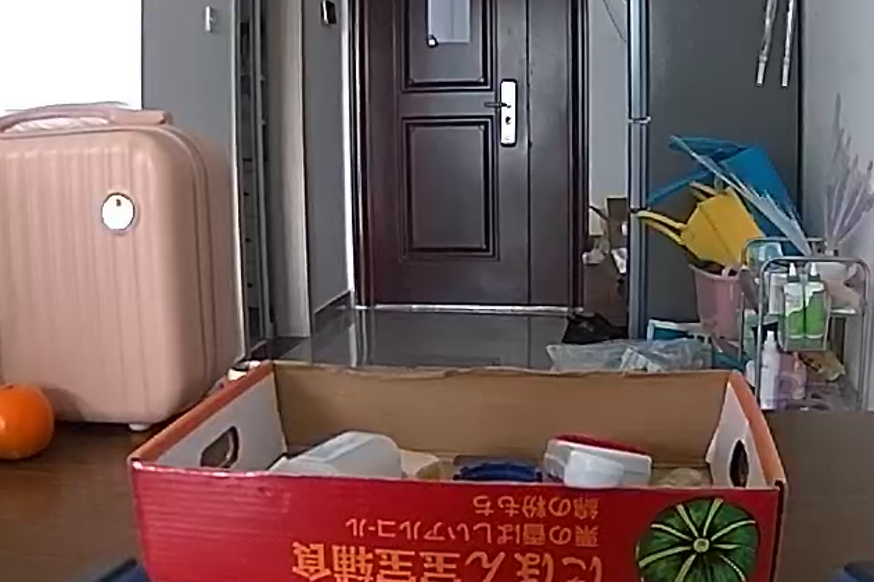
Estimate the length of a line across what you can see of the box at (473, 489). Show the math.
True size ≈ 32.4 cm
Opposite edges: (131, 483), (784, 496)
Size in the image = √((784 − 131)² + (496 − 483)²) = 653 px
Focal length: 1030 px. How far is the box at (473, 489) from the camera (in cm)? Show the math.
Depth = focal length × true size / size in the image = 1030 × 32.4 / 653 = 51.1 cm
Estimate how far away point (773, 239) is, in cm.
260.5
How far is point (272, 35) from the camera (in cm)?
426.6
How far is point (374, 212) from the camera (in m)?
5.162
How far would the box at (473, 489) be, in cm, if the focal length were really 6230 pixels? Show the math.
Depth = focal length × true size / size in the image = 6230 × 32.4 / 653 = 309.1 cm
